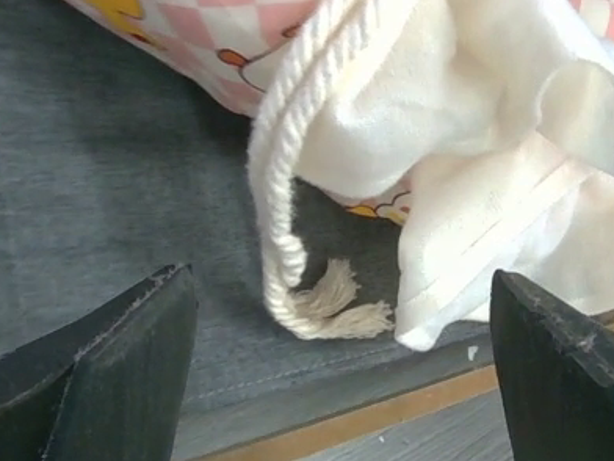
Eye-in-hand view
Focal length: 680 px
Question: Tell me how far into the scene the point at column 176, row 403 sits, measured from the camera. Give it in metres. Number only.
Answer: 0.134

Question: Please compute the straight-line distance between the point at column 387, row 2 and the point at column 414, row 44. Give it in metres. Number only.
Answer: 0.017

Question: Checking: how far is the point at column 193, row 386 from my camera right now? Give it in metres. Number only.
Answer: 0.256

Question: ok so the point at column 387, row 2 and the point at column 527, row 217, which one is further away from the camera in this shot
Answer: point at column 527, row 217

